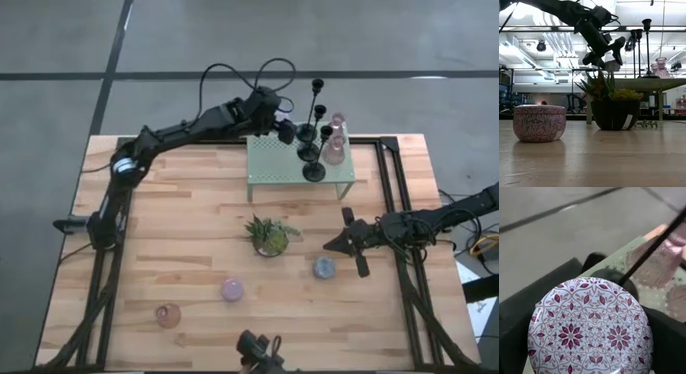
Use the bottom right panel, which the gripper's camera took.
- What's the straight-line gap from fingertip to the small round patterned tin at <590, 327> (mm)?
- 30 millimeters
